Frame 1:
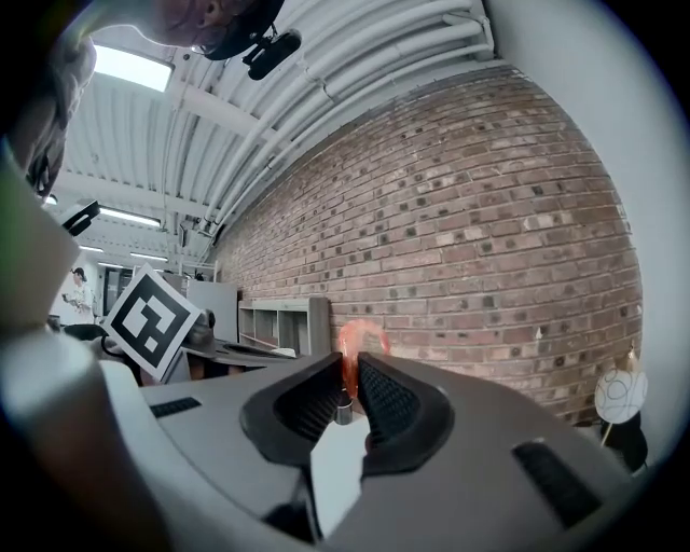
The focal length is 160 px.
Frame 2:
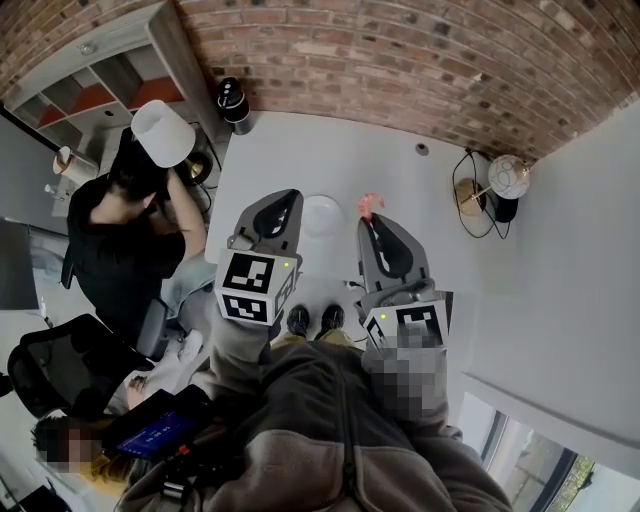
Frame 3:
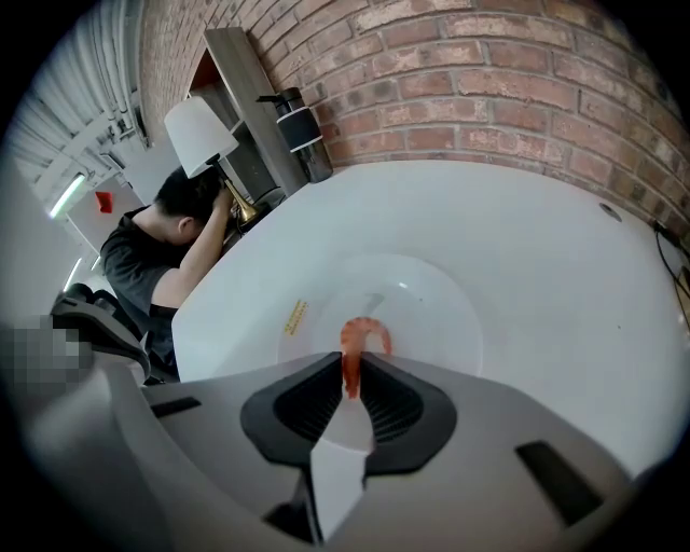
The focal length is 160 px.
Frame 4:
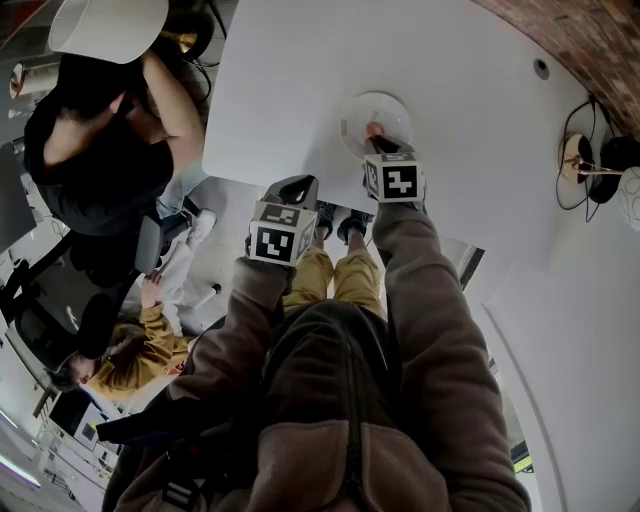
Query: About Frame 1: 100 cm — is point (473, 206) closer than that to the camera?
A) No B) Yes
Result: B
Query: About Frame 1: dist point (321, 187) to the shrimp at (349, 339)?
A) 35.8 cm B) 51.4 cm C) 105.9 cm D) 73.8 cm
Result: C
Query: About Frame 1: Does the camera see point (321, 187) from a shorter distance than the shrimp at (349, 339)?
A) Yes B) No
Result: B
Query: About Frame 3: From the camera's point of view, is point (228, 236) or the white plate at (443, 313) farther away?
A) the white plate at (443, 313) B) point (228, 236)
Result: B
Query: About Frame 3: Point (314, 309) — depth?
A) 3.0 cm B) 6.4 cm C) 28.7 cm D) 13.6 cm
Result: D
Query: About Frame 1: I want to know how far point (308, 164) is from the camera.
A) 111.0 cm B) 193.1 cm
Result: A
